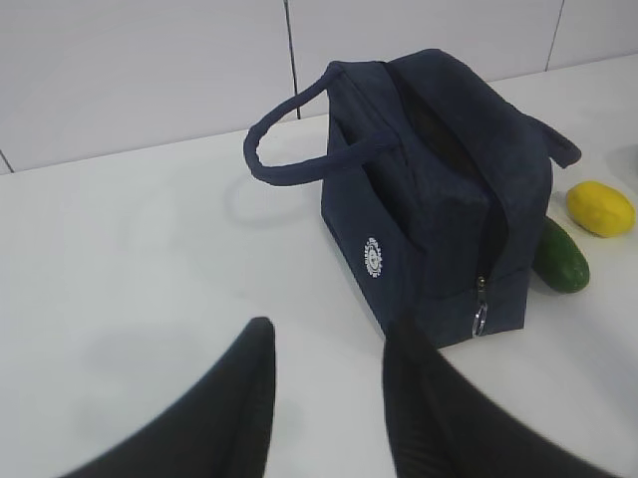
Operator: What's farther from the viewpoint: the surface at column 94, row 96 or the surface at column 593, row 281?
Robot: Of the surface at column 94, row 96 and the surface at column 593, row 281, the one sitting further away is the surface at column 94, row 96.
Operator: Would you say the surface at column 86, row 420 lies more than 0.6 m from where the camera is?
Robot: No.
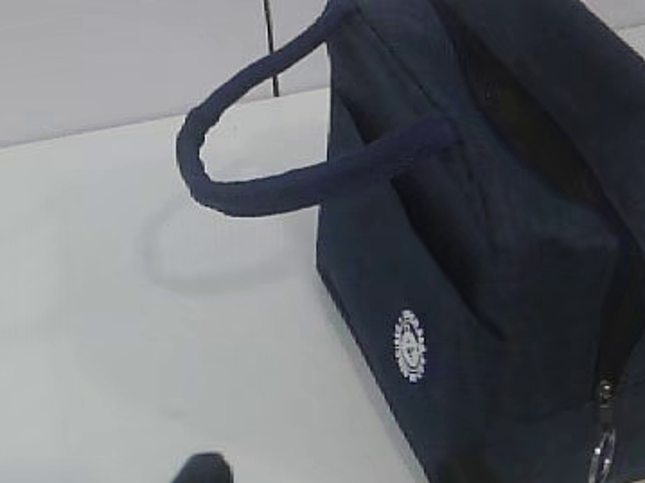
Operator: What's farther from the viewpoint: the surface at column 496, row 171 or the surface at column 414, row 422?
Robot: Of the surface at column 496, row 171 and the surface at column 414, row 422, the one sitting further away is the surface at column 414, row 422.
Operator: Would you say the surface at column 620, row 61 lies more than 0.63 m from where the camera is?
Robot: No.
